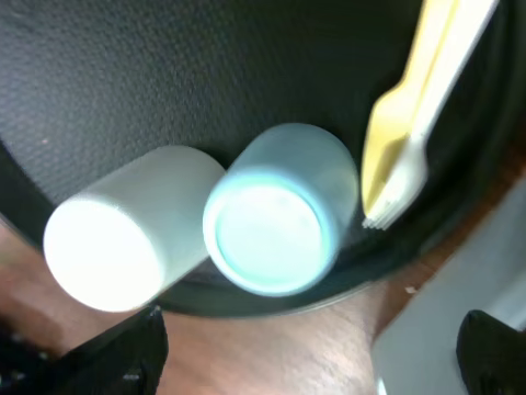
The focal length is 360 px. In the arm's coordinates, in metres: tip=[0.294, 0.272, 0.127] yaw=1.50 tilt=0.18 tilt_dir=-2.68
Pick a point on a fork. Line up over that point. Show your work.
Fork: pixel (404, 143)
Going straight down, the gripper lands at: (324, 251)
Offset right in the picture ≈ 0.041 m
Offset up in the picture ≈ 0.035 m
Picture right, in the arm's axes = (cos(yaw), sin(yaw)) = (cos(1.50), sin(1.50)) = (0.071, 0.997)
Picture up, in the arm's axes = (-sin(yaw), cos(yaw)) = (-0.997, 0.071)
Move = offset right * picture right + offset up * picture up = 0.041 * (0.071, 0.997) + 0.035 * (-0.997, 0.071) = (-0.032, 0.043) m
Goal = tip + move = (0.294, 0.272) + (-0.032, 0.043) = (0.262, 0.315) m
Distance to move = sqrt((-0.032)^2 + 0.043^2) = 0.054 m
Lined up before moving (within 0.02 m)? 0.054 >= 0.02, so no
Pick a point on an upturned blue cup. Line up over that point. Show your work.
Upturned blue cup: pixel (281, 209)
Going straight down, the gripper lands at: (324, 251)
Offset right in the picture ≈ -0.017 m
Offset up in the picture ≈ 0.017 m
Picture right, in the arm's axes = (cos(yaw), sin(yaw)) = (cos(1.50), sin(1.50)) = (0.071, 0.997)
Picture up, in the arm's axes = (-sin(yaw), cos(yaw)) = (-0.997, 0.071)
Move = offset right * picture right + offset up * picture up = -0.017 * (0.071, 0.997) + 0.017 * (-0.997, 0.071) = (-0.018, -0.016) m
Goal = tip + move = (0.294, 0.272) + (-0.018, -0.016) = (0.276, 0.256) m
Distance to move = sqrt((-0.018)^2 + (-0.016)^2) = 0.024 m
Lined up before moving (within 0.02 m)? 0.024 >= 0.02, so no
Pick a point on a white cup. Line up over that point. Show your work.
White cup: pixel (129, 237)
Going straight down, the gripper lands at: (324, 251)
Offset right in the picture ≈ -0.082 m
Offset up in the picture ≈ 0.001 m
Picture right, in the arm's axes = (cos(yaw), sin(yaw)) = (cos(1.50), sin(1.50)) = (0.071, 0.997)
Picture up, in the arm's axes = (-sin(yaw), cos(yaw)) = (-0.997, 0.071)
Move = offset right * picture right + offset up * picture up = -0.082 * (0.071, 0.997) + 0.001 * (-0.997, 0.071) = (-0.007, -0.082) m
Goal = tip + move = (0.294, 0.272) + (-0.007, -0.082) = (0.287, 0.190) m
Distance to move = sqrt((-0.007)^2 + (-0.082)^2) = 0.082 m
Lined up before moving (within 0.02 m)? 0.082 >= 0.02, so no
